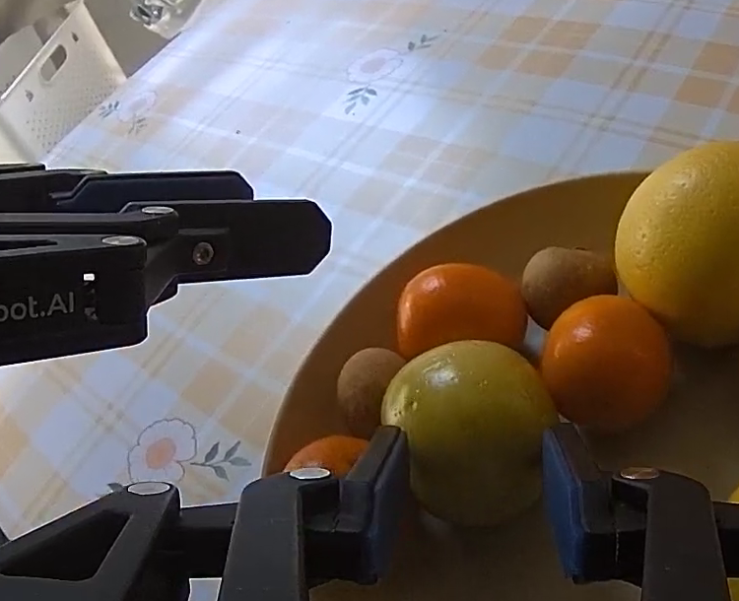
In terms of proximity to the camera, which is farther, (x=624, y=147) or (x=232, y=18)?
(x=232, y=18)

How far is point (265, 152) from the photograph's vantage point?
1.183ft

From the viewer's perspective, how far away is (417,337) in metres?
0.212

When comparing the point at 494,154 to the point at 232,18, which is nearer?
the point at 494,154

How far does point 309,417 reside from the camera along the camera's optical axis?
0.714ft

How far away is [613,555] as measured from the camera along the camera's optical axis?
9.0cm

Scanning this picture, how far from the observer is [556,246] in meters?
0.220

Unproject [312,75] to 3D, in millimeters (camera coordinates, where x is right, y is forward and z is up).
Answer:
(-33, 393, 123)

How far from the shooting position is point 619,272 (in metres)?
0.200

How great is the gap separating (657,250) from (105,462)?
0.695 feet

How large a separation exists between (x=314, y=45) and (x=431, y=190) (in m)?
0.169

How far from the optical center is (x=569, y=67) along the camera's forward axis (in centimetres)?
32.2

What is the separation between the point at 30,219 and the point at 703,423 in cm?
17.8

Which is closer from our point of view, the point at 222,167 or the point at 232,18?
the point at 222,167

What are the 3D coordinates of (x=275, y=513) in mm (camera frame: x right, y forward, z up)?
(-12, 87, -26)

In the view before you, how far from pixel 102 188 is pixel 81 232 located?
58 mm

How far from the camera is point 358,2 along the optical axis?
0.438 m
